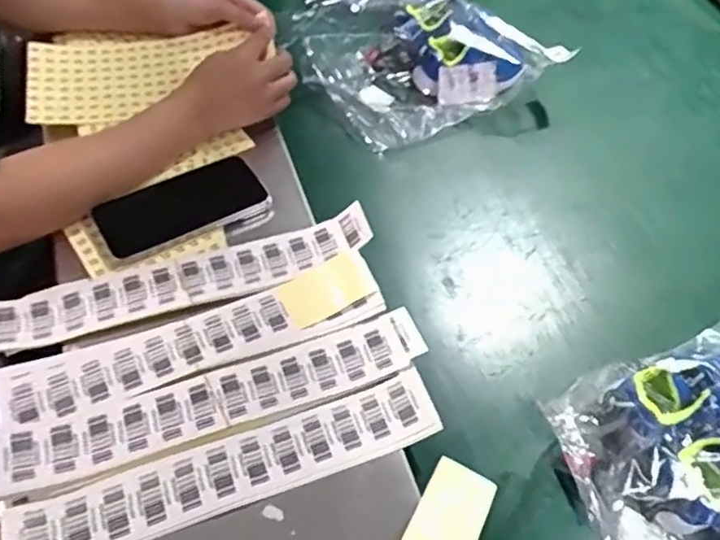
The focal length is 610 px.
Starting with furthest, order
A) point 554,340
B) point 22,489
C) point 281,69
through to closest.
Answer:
point 281,69
point 554,340
point 22,489

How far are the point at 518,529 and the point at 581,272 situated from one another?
28.5 cm

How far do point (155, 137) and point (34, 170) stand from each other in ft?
0.364

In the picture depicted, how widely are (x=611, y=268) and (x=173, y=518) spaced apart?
0.494 meters

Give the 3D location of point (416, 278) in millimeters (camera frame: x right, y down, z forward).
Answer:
(58, 9, 624)

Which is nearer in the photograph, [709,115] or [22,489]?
[22,489]

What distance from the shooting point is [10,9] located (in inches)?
32.66

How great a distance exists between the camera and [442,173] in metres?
0.711

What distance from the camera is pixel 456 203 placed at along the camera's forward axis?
685 millimetres

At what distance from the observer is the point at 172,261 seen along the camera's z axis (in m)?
0.585

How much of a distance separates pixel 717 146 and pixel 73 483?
80.8cm

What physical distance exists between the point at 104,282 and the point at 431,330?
0.985 feet

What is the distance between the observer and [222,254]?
58.8 cm

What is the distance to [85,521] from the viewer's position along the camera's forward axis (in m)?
0.455

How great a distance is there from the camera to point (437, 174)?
2.336 feet

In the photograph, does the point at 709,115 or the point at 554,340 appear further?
the point at 709,115

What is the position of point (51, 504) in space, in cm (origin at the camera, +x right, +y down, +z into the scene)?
(-22.0, 16.8, 45.6)

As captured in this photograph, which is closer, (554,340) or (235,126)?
(554,340)

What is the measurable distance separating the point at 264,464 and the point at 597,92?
2.001ft

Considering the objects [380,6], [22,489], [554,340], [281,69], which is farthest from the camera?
[380,6]

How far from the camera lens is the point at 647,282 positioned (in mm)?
657

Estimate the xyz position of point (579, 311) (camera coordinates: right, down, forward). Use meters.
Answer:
(0.229, 0.044, 0.621)

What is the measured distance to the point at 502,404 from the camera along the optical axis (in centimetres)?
55.5
